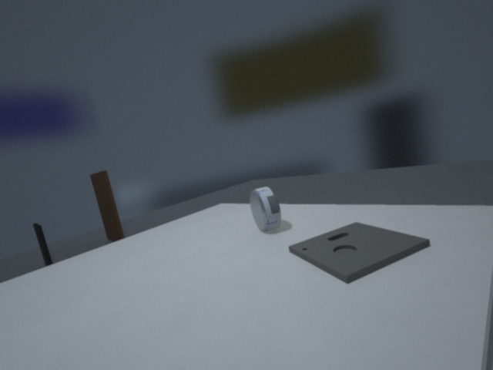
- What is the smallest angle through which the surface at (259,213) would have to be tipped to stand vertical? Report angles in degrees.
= 1
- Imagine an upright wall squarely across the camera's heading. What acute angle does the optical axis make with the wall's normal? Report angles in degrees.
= 7
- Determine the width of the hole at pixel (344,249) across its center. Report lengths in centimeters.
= 3
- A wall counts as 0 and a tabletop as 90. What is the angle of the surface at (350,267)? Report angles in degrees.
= 90
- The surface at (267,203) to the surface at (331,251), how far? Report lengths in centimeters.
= 16
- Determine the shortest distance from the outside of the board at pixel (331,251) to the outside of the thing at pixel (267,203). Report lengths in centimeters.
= 9
